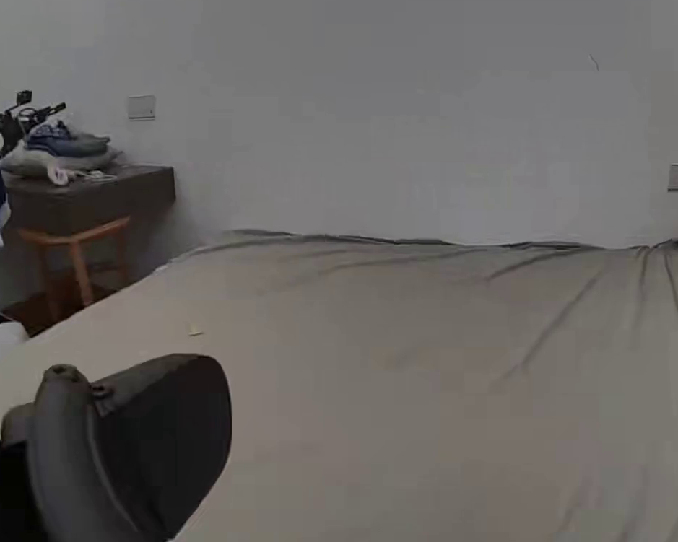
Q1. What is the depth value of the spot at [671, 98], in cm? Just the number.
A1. 96.5

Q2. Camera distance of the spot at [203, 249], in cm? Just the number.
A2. 142.2

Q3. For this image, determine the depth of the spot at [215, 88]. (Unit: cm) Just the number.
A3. 147.1

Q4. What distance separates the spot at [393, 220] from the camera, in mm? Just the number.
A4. 1437

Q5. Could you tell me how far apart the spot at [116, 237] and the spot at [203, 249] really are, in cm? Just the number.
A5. 35.6

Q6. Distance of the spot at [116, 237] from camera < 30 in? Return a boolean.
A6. False

